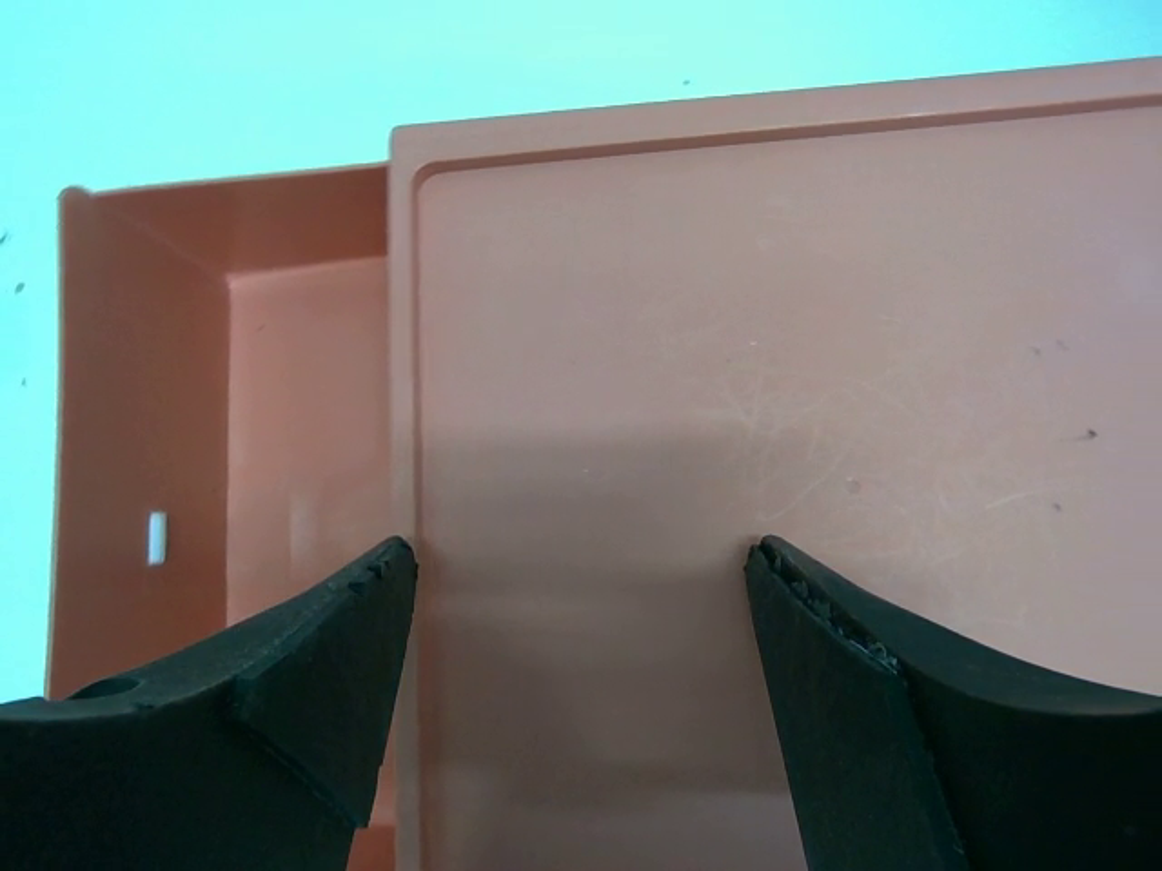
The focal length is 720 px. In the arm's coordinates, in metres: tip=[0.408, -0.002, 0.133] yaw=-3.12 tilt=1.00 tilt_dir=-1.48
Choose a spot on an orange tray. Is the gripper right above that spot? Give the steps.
Orange tray: pixel (848, 322)
Where the gripper would land: (582, 552)
Gap right in the picture ≈ 0.058 m
Gap up in the picture ≈ 0.049 m
Picture right, in the arm's axes = (cos(yaw), sin(yaw)) = (cos(-3.12), sin(-3.12)) = (-1.000, -0.022)
Picture up, in the arm's axes = (-sin(yaw), cos(yaw)) = (0.022, -1.000)
Move = gap right × picture right + gap up × picture up = 0.058 × (-1.000, -0.022) + 0.049 × (0.022, -1.000) = (-0.057, -0.050) m
Target = tip + move = (0.408, -0.002) + (-0.057, -0.050) = (0.351, -0.052) m
Distance to move = √((-0.057)² + (-0.050)²) = 0.076 m
Lined up (within 0.02 m)? 0.076 ≥ 0.02, so no
